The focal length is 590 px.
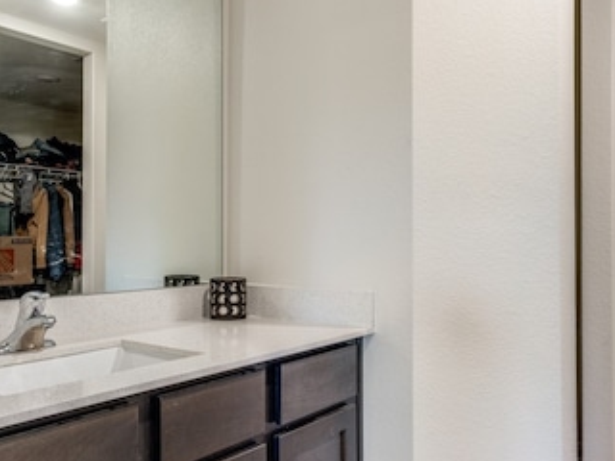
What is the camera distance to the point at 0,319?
147cm

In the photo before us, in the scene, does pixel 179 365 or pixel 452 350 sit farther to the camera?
pixel 452 350

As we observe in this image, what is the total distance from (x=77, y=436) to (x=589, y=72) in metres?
2.26

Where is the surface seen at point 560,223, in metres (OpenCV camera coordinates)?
(0.68, -0.02, 1.59)

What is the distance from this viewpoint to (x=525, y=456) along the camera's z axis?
1.61 meters

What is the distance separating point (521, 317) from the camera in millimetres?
1613

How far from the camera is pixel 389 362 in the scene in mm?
1695

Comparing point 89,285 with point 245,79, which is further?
point 245,79

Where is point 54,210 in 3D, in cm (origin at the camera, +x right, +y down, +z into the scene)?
(-71, -6, 165)

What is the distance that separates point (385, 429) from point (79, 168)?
117cm

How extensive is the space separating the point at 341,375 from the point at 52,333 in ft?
2.61

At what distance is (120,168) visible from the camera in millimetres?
1820

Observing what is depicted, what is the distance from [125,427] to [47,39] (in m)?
1.12

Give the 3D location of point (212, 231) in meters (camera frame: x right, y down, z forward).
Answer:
(-0.33, 0.00, 2.05)

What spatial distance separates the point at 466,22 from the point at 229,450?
1.29 metres

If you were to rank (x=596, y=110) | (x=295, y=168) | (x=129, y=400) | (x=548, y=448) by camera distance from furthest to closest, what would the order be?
(x=596, y=110) → (x=295, y=168) → (x=548, y=448) → (x=129, y=400)

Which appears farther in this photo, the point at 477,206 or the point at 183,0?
the point at 183,0

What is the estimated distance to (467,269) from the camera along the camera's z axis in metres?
1.64

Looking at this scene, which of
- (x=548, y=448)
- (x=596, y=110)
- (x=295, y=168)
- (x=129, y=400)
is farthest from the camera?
(x=596, y=110)

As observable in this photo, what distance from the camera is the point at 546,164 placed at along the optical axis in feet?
5.22

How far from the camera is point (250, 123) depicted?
2042 mm

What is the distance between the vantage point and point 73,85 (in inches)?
66.9

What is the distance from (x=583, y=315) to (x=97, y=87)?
1.98m
